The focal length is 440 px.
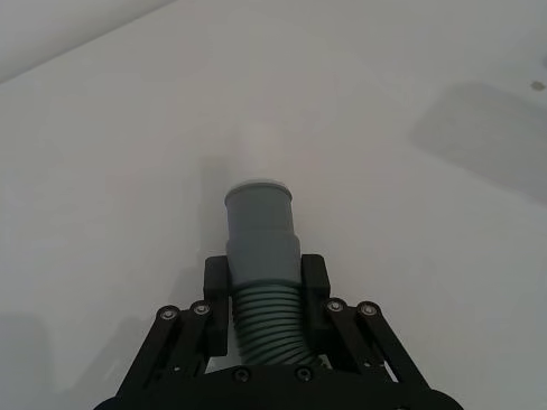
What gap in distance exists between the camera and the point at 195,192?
0.205 metres

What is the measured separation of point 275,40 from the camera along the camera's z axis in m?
0.256

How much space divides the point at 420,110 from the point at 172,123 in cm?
12.7

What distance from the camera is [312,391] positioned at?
102mm

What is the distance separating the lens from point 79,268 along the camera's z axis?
18.4 cm

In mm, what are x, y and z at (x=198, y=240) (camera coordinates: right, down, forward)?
(-33, 15, 191)

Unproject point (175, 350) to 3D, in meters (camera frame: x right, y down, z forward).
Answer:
(-0.029, 0.042, 0.125)

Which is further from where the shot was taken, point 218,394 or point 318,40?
point 318,40

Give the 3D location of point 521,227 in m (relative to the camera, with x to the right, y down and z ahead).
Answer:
(0.106, 0.010, 0.194)

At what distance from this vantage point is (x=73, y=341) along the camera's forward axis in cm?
16.7

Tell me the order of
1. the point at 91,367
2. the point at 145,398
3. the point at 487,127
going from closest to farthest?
the point at 145,398, the point at 91,367, the point at 487,127

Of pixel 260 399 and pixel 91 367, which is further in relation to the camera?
pixel 91 367

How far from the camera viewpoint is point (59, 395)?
0.156 m

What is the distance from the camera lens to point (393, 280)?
0.177 meters

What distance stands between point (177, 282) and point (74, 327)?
0.045m

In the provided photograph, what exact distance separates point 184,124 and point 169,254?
74mm

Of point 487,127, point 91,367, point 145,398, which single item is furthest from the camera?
point 487,127

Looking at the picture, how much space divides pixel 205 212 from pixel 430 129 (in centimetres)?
11.8

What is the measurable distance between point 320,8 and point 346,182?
0.128m

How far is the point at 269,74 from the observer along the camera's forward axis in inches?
9.50

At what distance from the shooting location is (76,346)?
0.545 feet

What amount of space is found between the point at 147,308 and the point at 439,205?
133mm

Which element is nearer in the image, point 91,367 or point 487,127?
point 91,367
